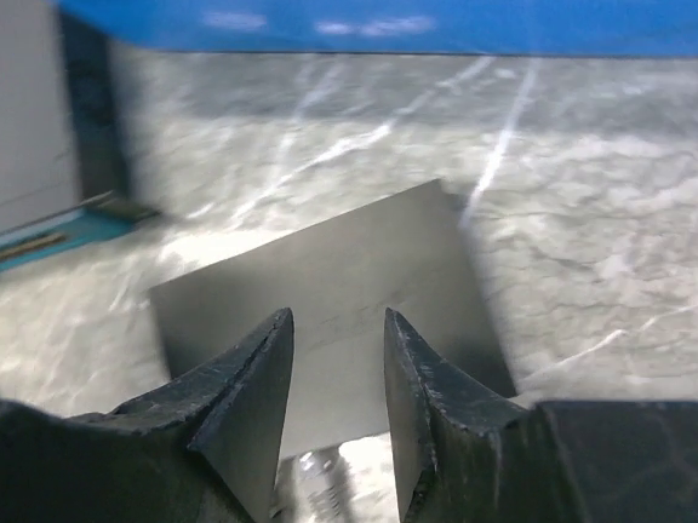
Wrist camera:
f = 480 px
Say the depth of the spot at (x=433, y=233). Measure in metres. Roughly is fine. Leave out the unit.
0.21

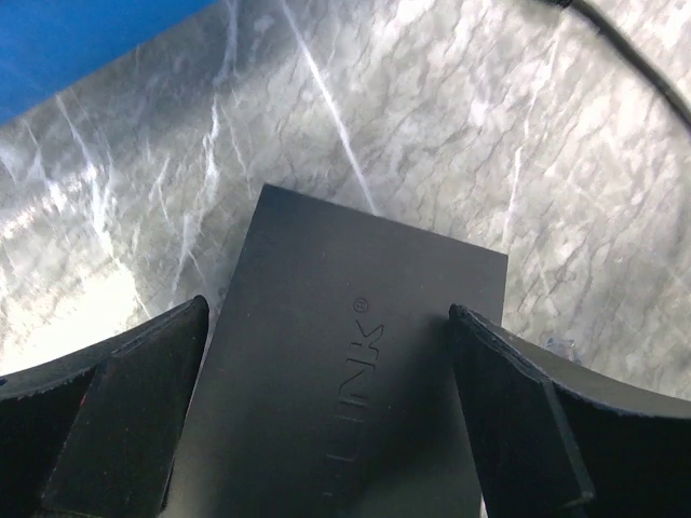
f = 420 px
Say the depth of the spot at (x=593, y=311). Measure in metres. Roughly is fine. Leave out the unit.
0.23

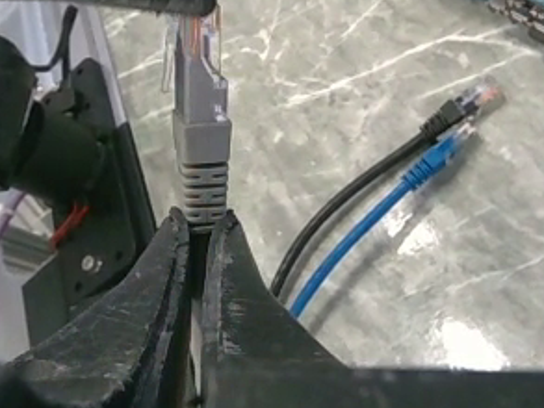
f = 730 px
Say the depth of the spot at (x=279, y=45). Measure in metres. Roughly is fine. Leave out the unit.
0.47

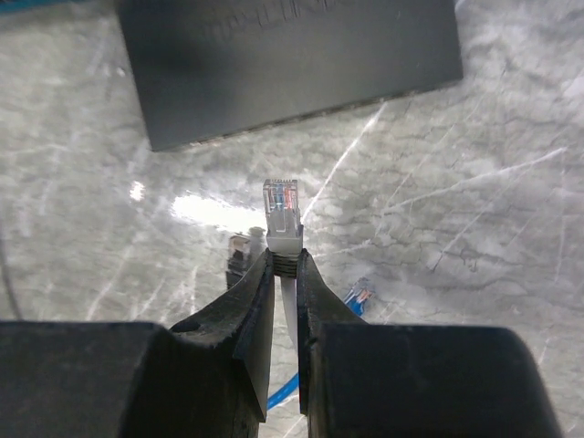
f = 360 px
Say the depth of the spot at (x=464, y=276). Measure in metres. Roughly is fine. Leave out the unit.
0.20

